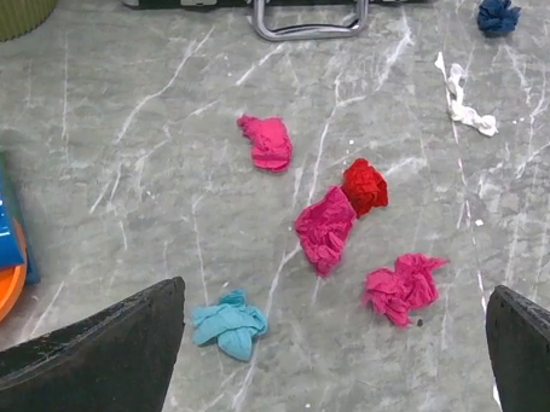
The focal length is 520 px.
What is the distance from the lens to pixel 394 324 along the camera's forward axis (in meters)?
0.376

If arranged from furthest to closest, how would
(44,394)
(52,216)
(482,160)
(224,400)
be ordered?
(482,160) > (52,216) > (224,400) > (44,394)

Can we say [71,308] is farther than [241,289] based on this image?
No

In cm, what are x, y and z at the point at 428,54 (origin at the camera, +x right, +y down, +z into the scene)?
(14.6, -14.4, 48.6)

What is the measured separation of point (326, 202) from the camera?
371mm

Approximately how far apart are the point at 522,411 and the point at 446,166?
0.355 m

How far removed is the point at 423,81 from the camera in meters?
0.472

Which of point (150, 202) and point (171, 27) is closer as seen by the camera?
point (150, 202)

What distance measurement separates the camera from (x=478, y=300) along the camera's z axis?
396 mm

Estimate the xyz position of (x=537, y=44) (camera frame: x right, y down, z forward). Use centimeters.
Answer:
(27.8, -17.3, 52.6)

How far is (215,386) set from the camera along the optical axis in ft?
1.112

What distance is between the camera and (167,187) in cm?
38.6

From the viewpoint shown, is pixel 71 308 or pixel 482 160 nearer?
pixel 71 308

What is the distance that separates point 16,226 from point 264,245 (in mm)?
152

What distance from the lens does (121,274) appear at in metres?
0.357

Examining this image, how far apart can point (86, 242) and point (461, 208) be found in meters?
0.288

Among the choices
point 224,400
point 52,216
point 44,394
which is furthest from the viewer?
point 52,216

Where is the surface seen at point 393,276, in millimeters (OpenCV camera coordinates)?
(86, 51, 367)

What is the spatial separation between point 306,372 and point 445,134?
0.797ft

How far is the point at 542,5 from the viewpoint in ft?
1.810

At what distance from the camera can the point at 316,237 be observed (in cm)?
37.6

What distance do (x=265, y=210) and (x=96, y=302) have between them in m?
0.129

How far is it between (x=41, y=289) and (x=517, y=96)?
0.439 meters
